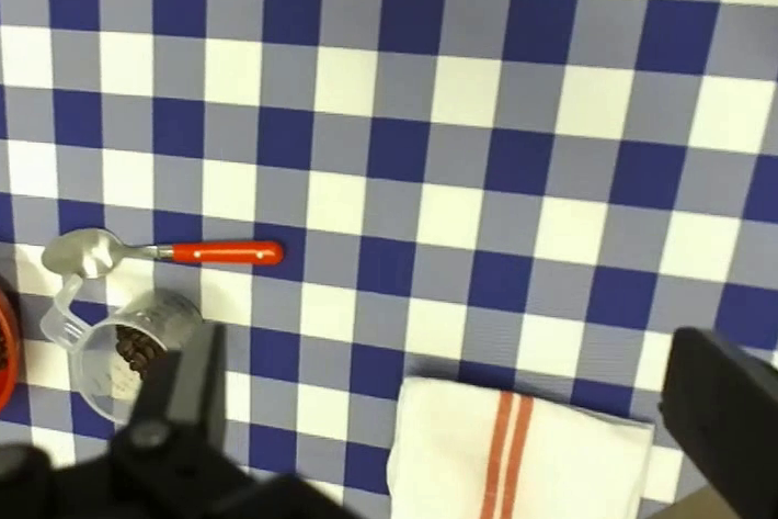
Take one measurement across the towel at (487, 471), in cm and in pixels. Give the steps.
True span ≈ 17.6 cm
Opposite edges: (389, 456), (641, 496)
Apparent span = √((641 - 389)² + (496 - 456)²) = 255 px
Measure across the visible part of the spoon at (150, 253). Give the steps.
True span ≈ 18.8 cm
Opposite edges: (42, 253), (283, 253)
Apparent span = 283 - 42 = 241 px
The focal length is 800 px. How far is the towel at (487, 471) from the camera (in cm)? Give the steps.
Distance = focal length · true span / apparent span = 800 · 17.6 / 255 = 55.2 cm
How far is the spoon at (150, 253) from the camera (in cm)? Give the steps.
Distance = focal length · true span / apparent span = 800 · 18.8 / 241 = 62.4 cm
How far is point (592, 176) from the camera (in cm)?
52.3
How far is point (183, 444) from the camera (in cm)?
11.4
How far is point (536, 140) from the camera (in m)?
0.53
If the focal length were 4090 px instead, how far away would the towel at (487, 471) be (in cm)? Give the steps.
Distance = focal length · true span / apparent span = 4090 · 17.6 / 255 = 282.3 cm
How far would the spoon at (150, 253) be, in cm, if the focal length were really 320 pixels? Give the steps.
Distance = focal length · true span / apparent span = 320 · 18.8 / 241 = 25.0 cm
